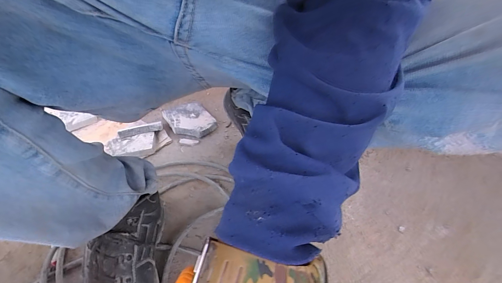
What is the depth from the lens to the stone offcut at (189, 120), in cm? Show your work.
Edge pixels: (164, 119), (216, 119)
Real span across the line of sight ≈ 14.9 cm
Span in pixels = 216 - 164 = 52 px
Focal length ≈ 250 px
Depth = focal length · real span / span in pixels = 250 · 14.9 / 52 = 71.6 cm
